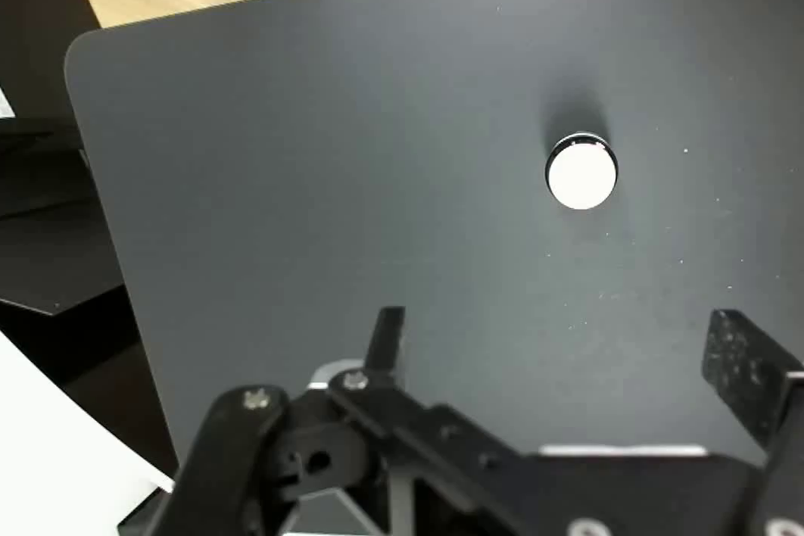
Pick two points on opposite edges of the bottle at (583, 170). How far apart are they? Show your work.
Actual size ≈ 6.0 cm
Edge pixels: (544, 170), (618, 170)
Size in the image = 618 - 544 = 74 px
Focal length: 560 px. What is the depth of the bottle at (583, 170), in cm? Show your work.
Distance from the camera = focal length * actual size / size in the image = 560 * 6.0 / 74 = 45.4 cm
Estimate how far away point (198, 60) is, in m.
0.621
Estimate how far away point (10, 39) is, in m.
1.469
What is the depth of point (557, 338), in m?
0.642
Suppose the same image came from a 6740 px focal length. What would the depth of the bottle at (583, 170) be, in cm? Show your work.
Distance from the camera = focal length * actual size / size in the image = 6740 * 6.0 / 74 = 546.5 cm
